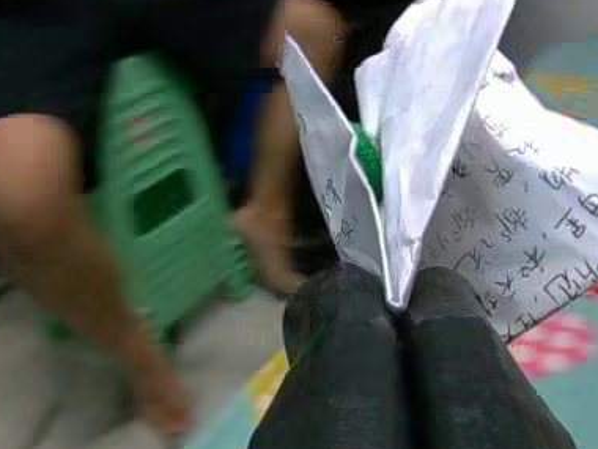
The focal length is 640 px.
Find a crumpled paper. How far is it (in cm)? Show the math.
Location: (477, 192)
Edge pixels: (398, 20), (573, 299)
Size in pixels = sqrt((573 - 398)^2 + (299 - 20)^2) = 329 px
True size: about 5.8 cm
Distance from the camera = focal length * true size / size in pixels = 640 * 5.8 / 329 = 11.3 cm
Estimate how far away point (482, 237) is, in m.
0.112
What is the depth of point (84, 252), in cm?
85.3
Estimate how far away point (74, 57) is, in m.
0.865
